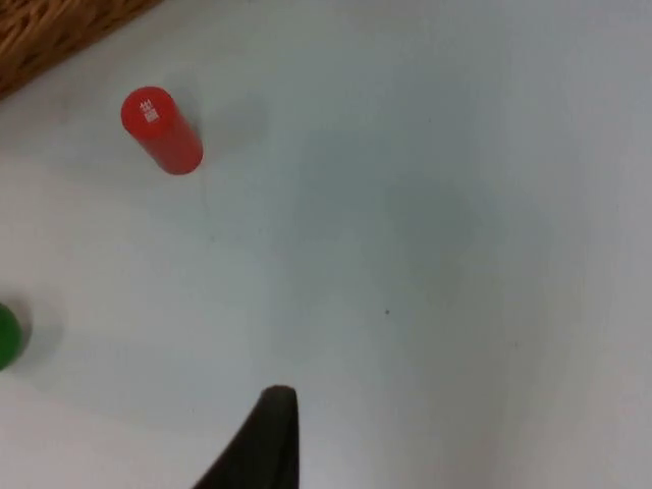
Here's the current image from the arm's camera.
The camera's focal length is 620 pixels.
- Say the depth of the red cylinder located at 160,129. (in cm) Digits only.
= 32.7
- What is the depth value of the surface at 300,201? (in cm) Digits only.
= 37.6
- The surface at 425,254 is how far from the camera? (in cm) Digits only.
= 36.5
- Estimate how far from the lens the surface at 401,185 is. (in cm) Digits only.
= 37.6
